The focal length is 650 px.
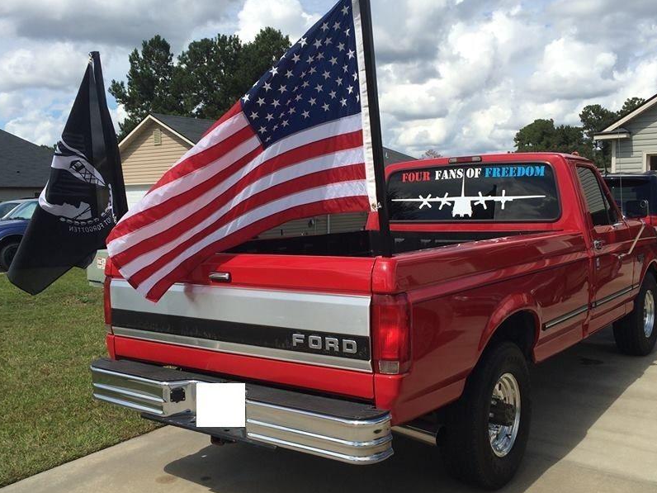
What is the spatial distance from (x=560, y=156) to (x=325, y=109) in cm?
241

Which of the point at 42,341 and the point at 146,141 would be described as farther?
the point at 146,141

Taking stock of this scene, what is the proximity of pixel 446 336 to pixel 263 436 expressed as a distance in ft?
3.22

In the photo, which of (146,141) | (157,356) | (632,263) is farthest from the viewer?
(146,141)

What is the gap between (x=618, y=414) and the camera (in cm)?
487

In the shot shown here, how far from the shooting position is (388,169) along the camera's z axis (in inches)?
236

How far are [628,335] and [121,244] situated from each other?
493cm

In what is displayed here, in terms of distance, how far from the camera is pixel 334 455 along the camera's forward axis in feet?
9.27

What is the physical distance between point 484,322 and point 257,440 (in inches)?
51.0

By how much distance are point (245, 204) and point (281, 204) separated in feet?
0.62

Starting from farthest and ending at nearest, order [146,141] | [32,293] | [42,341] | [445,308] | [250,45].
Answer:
[250,45] → [146,141] → [42,341] → [32,293] → [445,308]

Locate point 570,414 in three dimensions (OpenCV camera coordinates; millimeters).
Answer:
(1831, 1272, 4894)

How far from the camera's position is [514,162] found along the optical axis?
16.9 feet

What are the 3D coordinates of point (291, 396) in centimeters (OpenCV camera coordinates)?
(-17, 71, 309)

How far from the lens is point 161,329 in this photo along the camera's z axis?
369cm

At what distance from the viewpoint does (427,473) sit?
397 centimetres

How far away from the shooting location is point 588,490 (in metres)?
3.68

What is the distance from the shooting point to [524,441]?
384 cm

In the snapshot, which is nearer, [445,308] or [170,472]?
[445,308]

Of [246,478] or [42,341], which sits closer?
[246,478]

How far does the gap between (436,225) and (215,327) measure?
262 centimetres

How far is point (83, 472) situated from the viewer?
408cm

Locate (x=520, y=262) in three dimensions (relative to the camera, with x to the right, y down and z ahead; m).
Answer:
(1.11, 0.09, 3.76)
